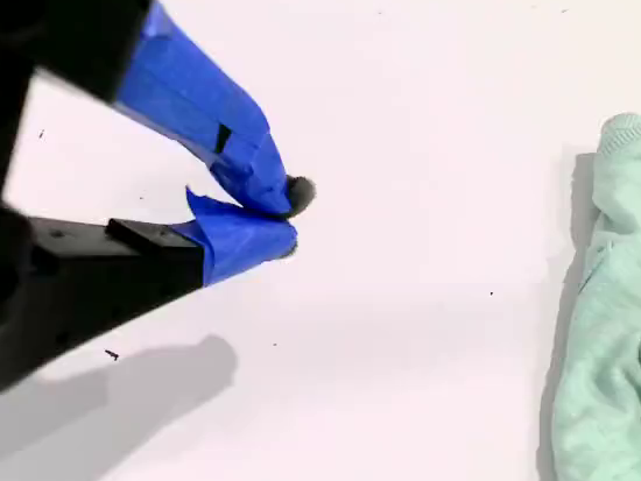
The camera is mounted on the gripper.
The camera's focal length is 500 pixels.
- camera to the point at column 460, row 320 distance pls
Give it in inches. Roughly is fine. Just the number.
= 7
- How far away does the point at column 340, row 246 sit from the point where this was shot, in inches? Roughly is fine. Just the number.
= 8
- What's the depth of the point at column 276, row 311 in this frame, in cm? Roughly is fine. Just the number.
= 17
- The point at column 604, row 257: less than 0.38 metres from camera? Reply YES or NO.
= YES
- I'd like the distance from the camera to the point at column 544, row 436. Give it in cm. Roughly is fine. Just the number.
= 14
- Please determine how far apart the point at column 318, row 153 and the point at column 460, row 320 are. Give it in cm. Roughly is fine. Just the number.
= 12
